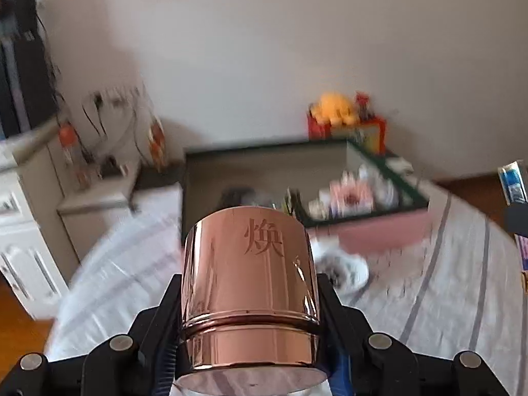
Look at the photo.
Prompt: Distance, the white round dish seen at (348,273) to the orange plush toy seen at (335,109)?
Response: Just about 1.119 meters.

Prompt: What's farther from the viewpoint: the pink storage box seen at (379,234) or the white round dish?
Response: Looks like the pink storage box.

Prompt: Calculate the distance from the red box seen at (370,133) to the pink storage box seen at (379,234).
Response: ~1.119 meters

